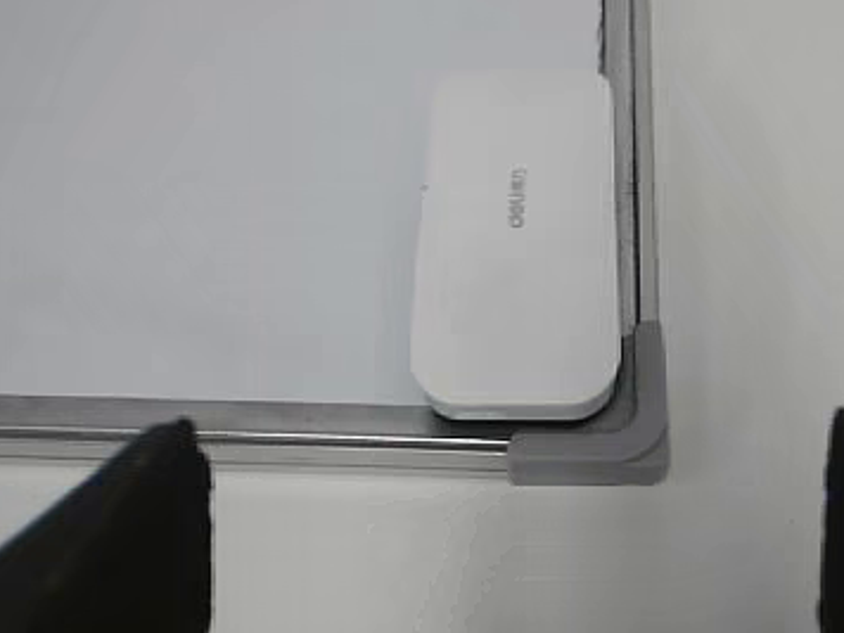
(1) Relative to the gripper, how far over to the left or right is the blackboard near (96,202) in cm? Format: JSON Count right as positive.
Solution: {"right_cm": -14.0}
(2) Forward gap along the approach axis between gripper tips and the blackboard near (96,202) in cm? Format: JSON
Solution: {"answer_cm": 28.0}
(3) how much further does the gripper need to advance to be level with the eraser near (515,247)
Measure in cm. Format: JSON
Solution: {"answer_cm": 23.5}
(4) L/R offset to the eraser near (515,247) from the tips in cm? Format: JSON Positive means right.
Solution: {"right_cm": 0.5}
